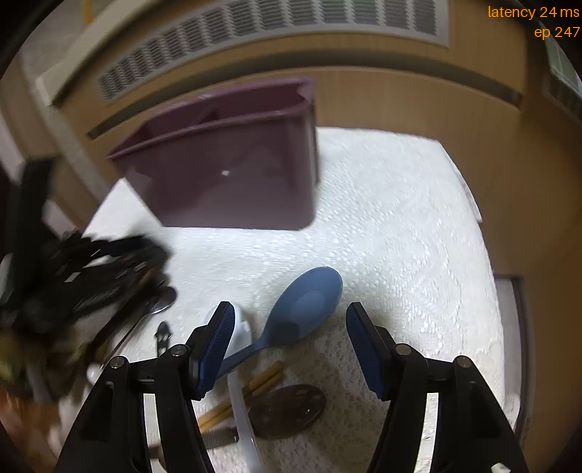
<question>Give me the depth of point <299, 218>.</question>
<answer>About 16.8 cm</answer>
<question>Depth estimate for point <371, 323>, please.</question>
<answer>About 9.1 cm</answer>
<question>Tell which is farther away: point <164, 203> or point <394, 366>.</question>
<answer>Point <164, 203></answer>
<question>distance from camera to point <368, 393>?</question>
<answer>About 10.6 cm</answer>
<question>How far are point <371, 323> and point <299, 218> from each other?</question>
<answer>About 10.0 cm</answer>
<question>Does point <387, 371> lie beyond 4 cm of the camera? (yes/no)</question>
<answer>Yes</answer>
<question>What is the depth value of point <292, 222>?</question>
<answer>About 17.1 cm</answer>
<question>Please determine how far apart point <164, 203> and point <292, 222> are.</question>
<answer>About 11.6 cm</answer>
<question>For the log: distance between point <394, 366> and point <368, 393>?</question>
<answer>About 5.8 cm</answer>
